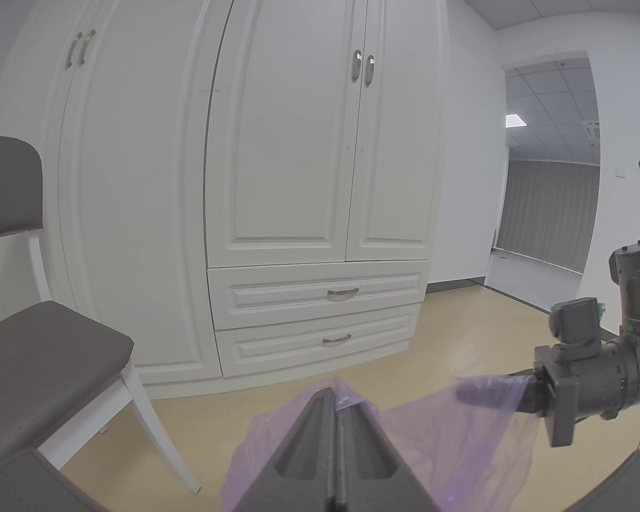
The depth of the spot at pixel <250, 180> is 54 cm.
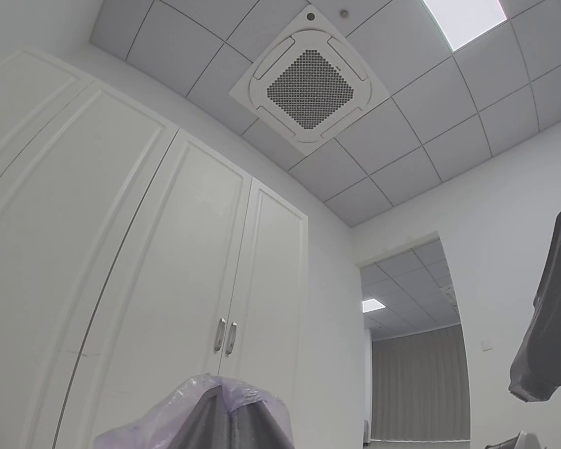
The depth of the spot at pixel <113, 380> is 45 cm.
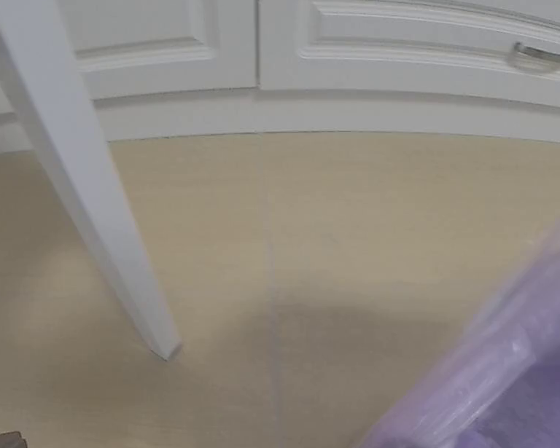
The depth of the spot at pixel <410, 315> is 40 cm.
